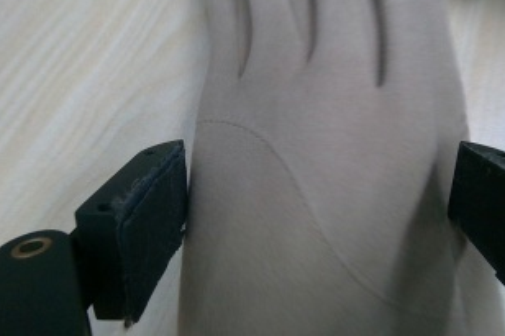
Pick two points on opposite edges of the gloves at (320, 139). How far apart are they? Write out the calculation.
Real size ≈ 8.9 cm
Edges: (195, 139), (464, 139)
Apparent size = 464 − 195 = 269 px
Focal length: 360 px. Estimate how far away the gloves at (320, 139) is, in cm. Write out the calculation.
Distance from the camera = focal length × real size / apparent size = 360 × 8.9 / 269 = 11.9 cm
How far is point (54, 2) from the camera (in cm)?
15.1
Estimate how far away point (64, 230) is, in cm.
11.7
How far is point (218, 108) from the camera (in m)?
0.118
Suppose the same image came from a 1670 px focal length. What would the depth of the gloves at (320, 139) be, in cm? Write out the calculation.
Distance from the camera = focal length × real size / apparent size = 1670 × 8.9 / 269 = 55.3 cm
